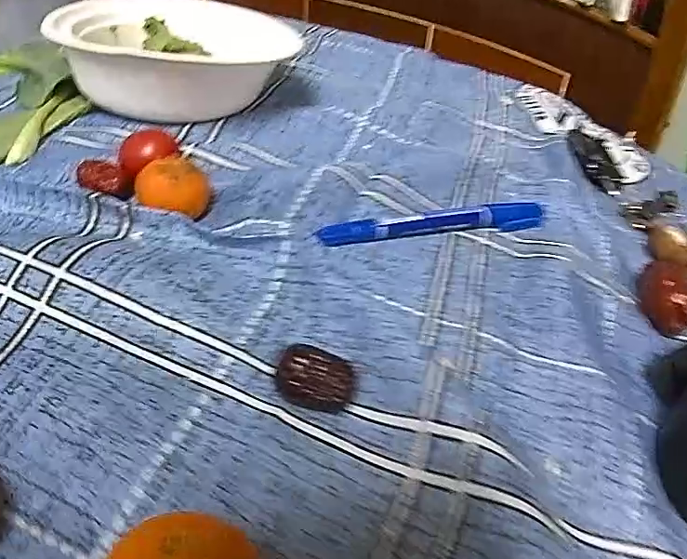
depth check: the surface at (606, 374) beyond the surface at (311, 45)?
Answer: No.
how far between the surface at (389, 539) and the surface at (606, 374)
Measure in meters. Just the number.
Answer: 0.124
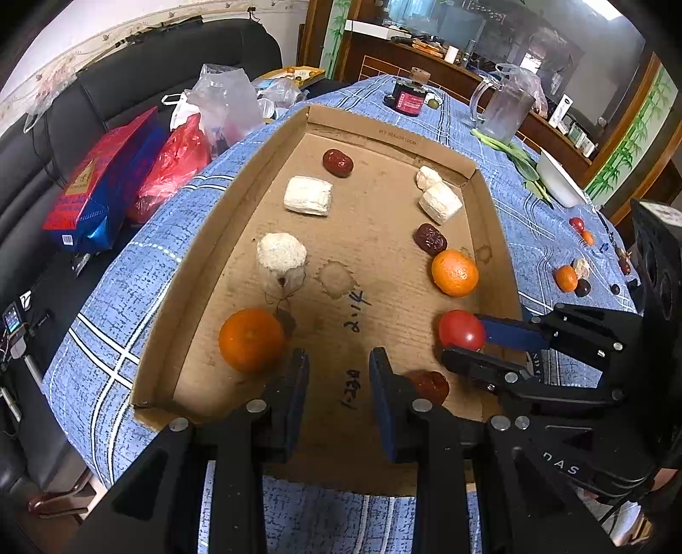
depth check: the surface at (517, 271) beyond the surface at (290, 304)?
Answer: Yes.
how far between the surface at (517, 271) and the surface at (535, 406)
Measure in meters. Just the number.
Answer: 0.186
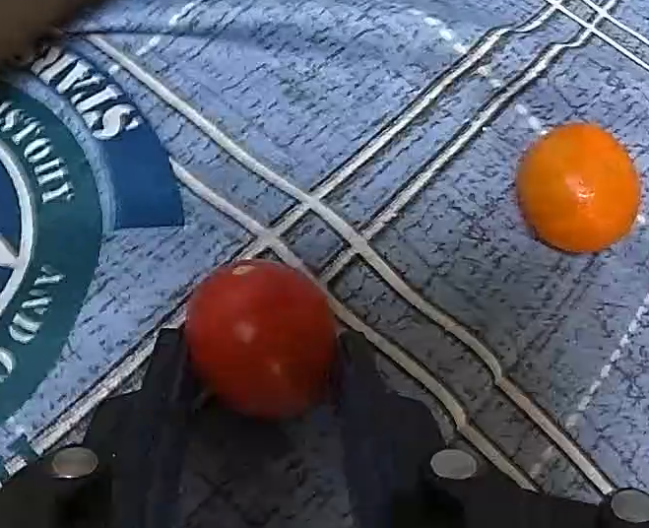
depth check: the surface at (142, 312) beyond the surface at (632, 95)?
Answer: No.
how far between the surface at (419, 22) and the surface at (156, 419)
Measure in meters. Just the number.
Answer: 0.127
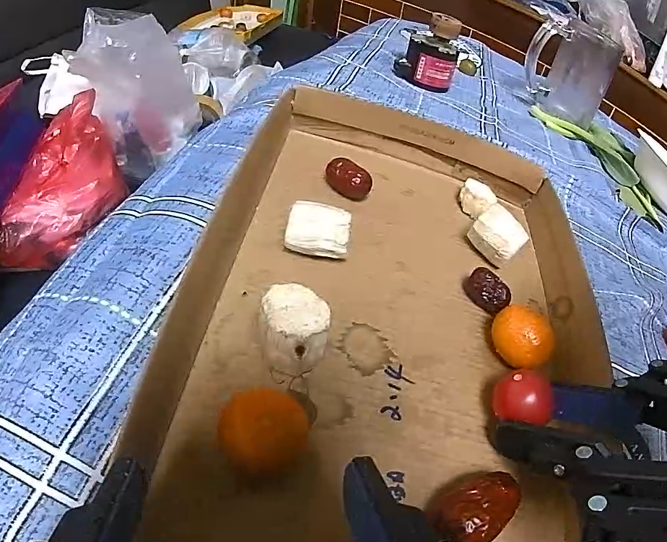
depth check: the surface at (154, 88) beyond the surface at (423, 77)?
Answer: Yes.
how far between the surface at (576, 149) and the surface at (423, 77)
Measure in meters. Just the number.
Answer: 0.200
